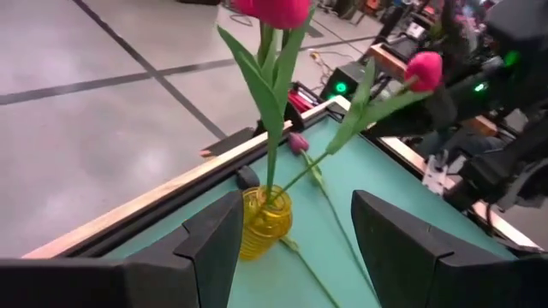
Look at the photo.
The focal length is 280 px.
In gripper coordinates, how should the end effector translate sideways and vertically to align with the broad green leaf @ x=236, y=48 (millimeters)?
40 mm left; 61 mm up
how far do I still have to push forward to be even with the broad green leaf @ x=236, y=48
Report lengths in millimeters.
128 mm
